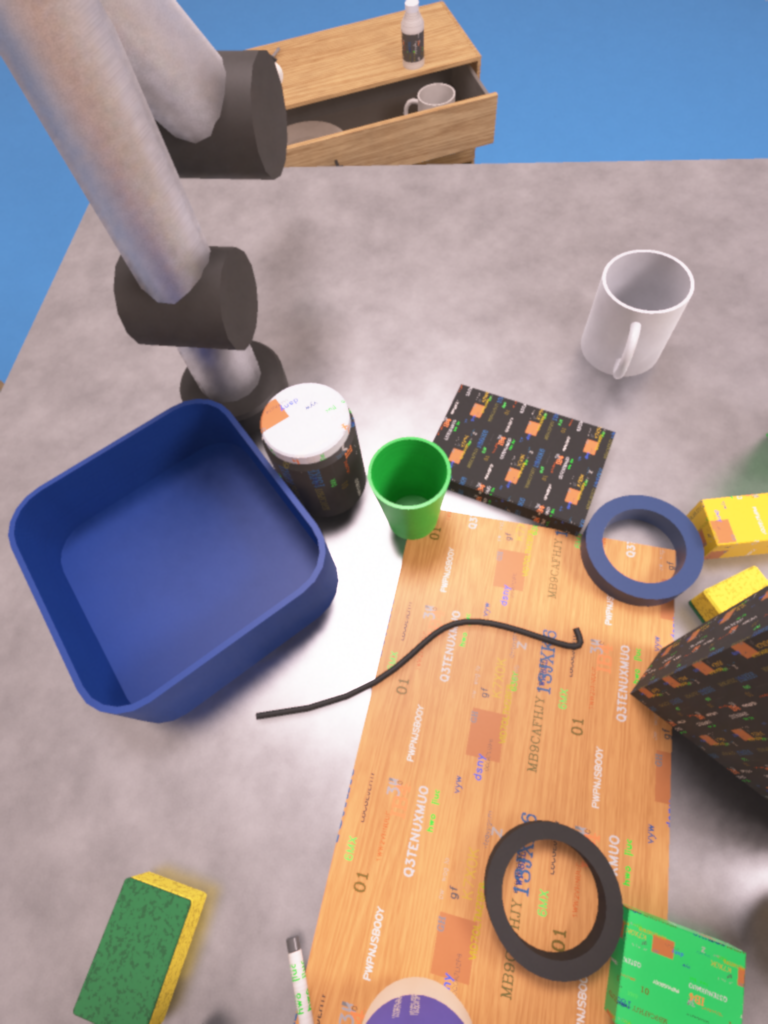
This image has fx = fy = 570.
**Question:** Which one is closer up, the jar at pixel x=315, y=448 or pixel x=238, y=391?
(A) pixel x=238, y=391
(B) the jar at pixel x=315, y=448
**Answer:** B

**Question:** If I drew a straight line from the mug at pixel x=623, y=323 to pixel x=558, y=456, how long would it be?
(A) 12.3 inches
(B) 4.3 inches
(C) 8.6 inches
(D) 6.1 inches
**Answer:** D

**Question:** Distance of pixel x=453, y=406 from the lens?
(A) 24.6 inches
(B) 49.7 inches
**Answer:** A

**Question:** Please tell me the depth of the mug at pixel x=623, y=323 as seen from the camera.
(A) 13.8 inches
(B) 23.2 inches
**Answer:** B

